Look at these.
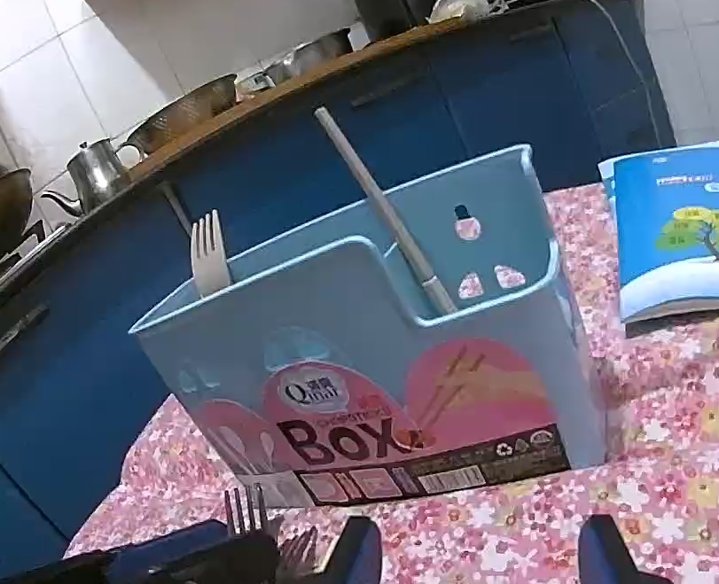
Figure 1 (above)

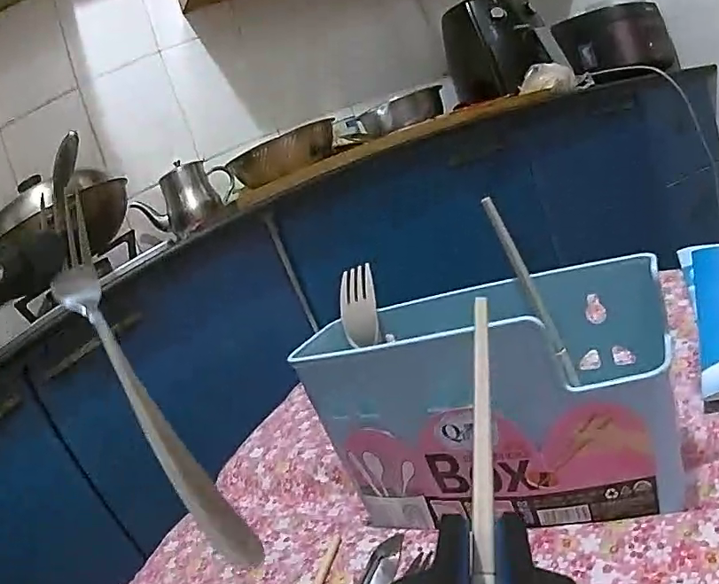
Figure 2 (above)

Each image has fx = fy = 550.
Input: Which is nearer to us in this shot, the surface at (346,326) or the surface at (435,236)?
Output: surface at (346,326)
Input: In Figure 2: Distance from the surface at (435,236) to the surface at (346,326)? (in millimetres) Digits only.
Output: 536
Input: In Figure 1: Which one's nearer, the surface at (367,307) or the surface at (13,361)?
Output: surface at (367,307)
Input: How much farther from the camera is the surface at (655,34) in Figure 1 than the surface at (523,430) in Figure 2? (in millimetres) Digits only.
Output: 949
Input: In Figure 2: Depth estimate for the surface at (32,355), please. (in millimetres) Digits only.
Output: 592
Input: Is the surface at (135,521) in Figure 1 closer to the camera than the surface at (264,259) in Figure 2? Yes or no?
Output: Yes.
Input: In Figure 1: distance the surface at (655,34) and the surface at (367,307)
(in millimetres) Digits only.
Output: 1427
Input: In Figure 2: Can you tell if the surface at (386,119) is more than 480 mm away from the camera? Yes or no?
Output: Yes.
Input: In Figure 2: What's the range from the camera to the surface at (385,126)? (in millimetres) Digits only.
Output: 1145
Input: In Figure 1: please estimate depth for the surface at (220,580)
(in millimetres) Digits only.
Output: 161
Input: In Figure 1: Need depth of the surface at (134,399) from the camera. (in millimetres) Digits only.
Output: 645
